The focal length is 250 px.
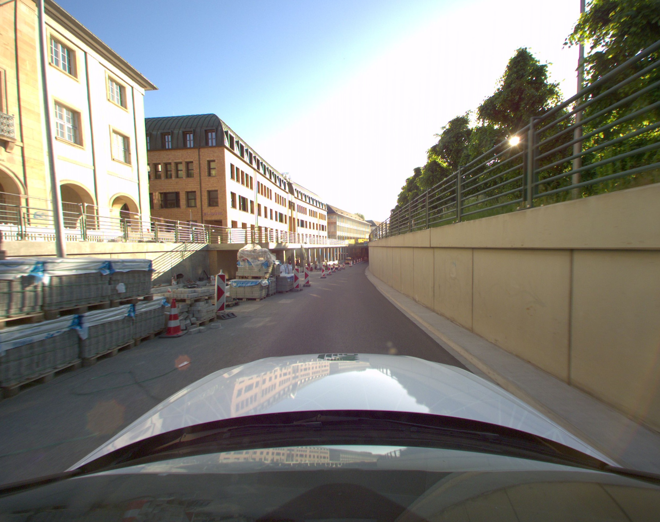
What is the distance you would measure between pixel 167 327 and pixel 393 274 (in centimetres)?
983

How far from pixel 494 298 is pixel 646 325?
6.63ft

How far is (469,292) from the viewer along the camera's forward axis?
483 cm

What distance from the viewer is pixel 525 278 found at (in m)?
3.35

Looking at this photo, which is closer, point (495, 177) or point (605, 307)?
point (605, 307)

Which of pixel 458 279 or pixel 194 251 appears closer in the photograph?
pixel 458 279

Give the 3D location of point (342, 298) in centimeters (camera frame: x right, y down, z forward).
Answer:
(32, 157, 1008)

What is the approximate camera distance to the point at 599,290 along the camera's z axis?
238 cm

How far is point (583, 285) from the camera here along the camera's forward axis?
8.30 ft

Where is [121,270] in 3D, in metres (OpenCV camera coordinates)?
(-3.70, 0.18, 4.28)

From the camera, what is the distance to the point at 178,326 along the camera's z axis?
5219 millimetres

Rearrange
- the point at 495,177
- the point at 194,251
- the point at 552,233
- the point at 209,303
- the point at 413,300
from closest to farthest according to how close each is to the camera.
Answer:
1. the point at 552,233
2. the point at 495,177
3. the point at 209,303
4. the point at 413,300
5. the point at 194,251

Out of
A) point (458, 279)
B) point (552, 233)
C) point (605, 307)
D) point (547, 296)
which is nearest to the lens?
point (605, 307)

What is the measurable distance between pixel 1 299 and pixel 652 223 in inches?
254

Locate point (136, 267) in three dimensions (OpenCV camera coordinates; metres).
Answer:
(-3.68, 0.14, 4.59)

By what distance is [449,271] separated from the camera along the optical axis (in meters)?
5.71

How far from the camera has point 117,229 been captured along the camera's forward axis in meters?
20.5

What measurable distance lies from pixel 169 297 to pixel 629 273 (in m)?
7.19

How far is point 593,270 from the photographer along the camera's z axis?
2435 mm

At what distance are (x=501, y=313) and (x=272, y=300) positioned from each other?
767 cm

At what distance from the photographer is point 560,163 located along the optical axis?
2.85 m

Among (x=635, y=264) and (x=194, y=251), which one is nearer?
(x=635, y=264)

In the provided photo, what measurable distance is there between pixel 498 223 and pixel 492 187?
778mm
